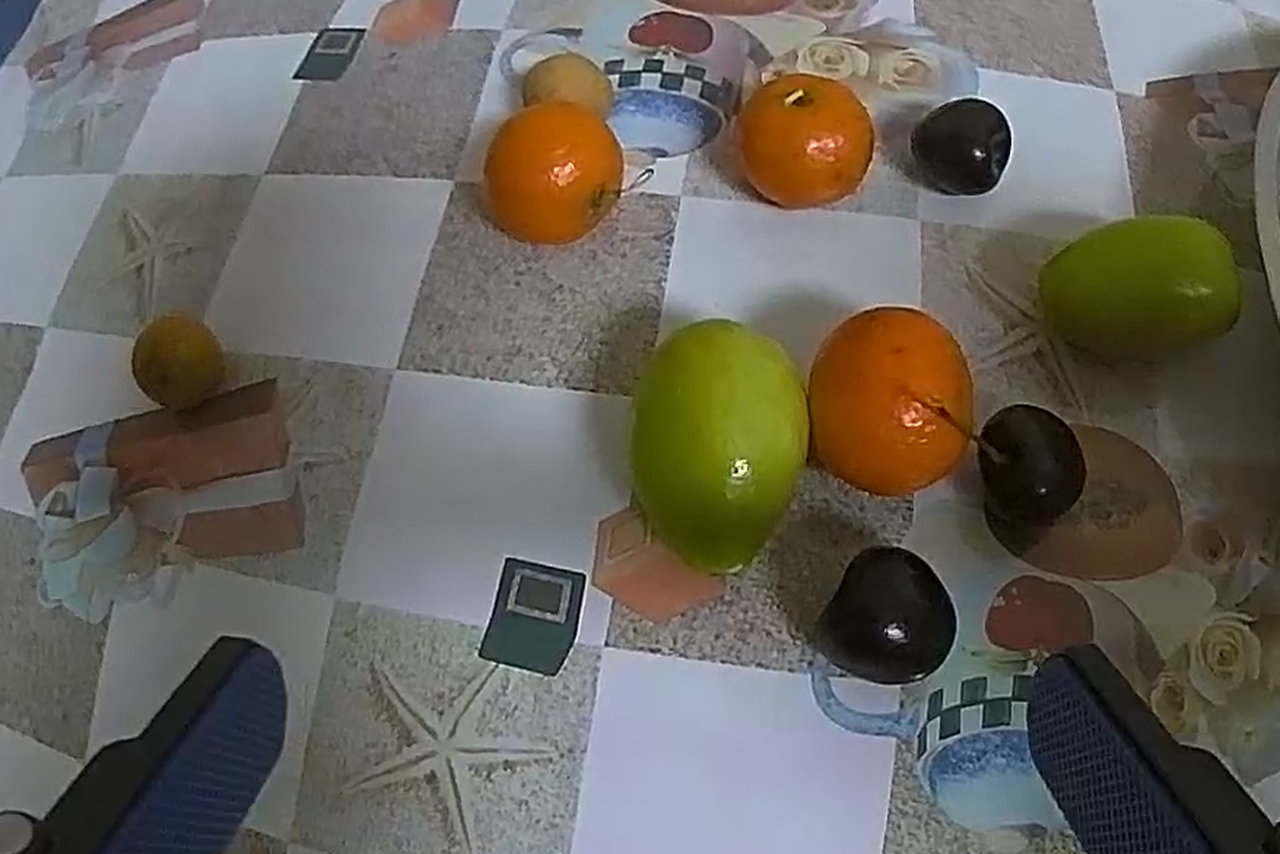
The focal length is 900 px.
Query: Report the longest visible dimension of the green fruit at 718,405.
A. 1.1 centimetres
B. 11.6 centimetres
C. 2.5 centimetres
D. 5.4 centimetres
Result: D. 5.4 centimetres
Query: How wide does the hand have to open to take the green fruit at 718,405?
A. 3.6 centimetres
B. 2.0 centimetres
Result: A. 3.6 centimetres
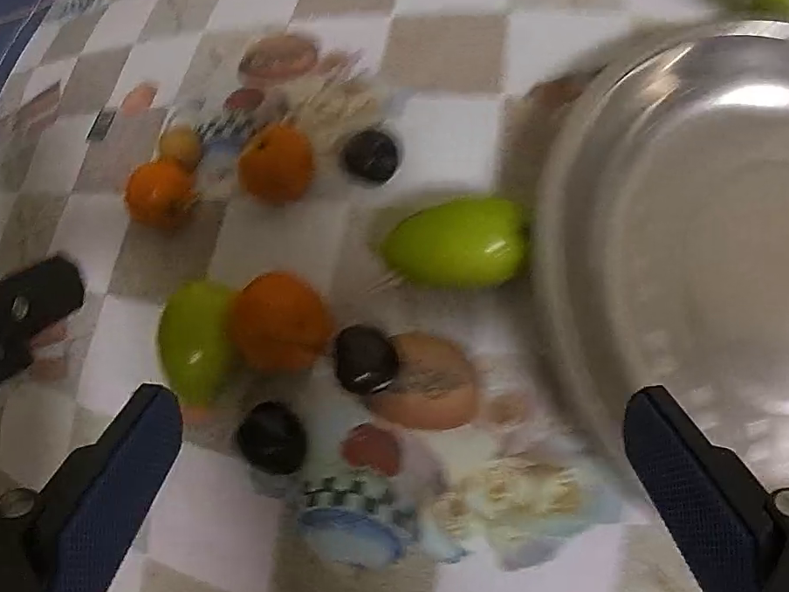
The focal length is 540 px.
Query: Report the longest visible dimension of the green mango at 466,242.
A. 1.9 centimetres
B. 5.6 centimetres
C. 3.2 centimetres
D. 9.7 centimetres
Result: B. 5.6 centimetres
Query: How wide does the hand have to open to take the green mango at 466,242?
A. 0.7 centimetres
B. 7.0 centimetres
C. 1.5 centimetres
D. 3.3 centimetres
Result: D. 3.3 centimetres
